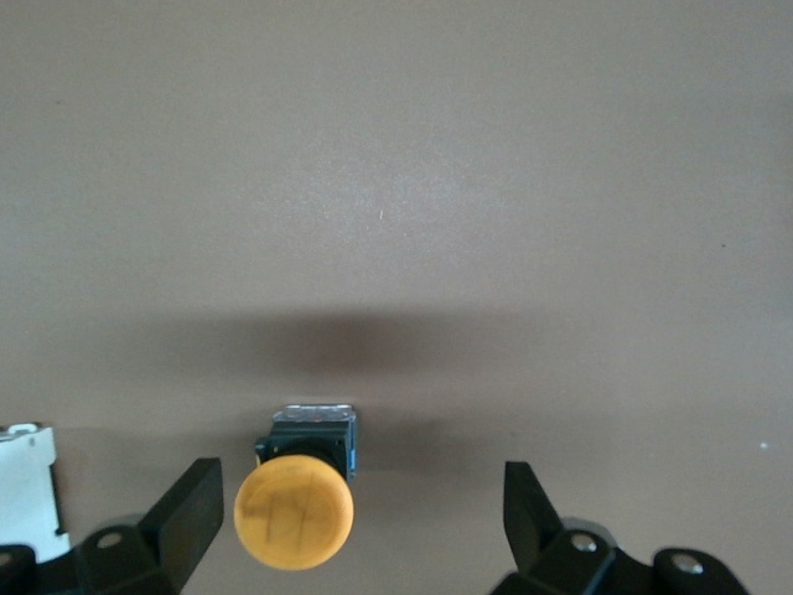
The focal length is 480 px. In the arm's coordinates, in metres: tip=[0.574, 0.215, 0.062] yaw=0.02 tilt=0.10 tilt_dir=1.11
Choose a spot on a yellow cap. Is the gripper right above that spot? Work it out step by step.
Yellow cap: pixel (293, 507)
Going straight down, the gripper lands at: (369, 418)
Gap right in the image: about -0.024 m
Gap up in the image: about -0.007 m
Image right, in the arm's axes = (cos(yaw), sin(yaw)) = (cos(0.02), sin(0.02)) = (1.000, 0.020)
Image up, in the arm's axes = (-sin(yaw), cos(yaw)) = (-0.020, 1.000)
Move = gap right * image right + gap up * image up = -0.024 * (1.000, 0.020) + (-0.007) * (-0.020, 1.000) = (-0.024, -0.007) m
New position = tip + move = (0.574, 0.215) + (-0.024, -0.007) = (0.550, 0.208) m
Length of the move = sqrt((-0.024)^2 + (-0.007)^2) = 0.025 m
Lined up (within 0.02 m)? 0.025 >= 0.02, so no
